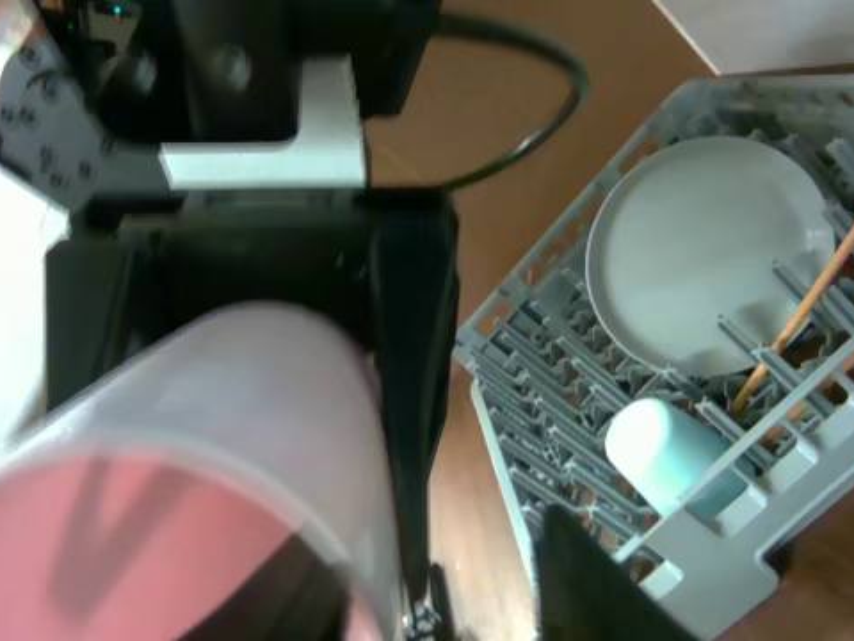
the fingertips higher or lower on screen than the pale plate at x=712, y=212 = lower
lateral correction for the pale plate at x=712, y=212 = right
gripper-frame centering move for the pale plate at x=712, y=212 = right 0.213 metres, down 0.041 metres
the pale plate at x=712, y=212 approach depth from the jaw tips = 0.379 metres
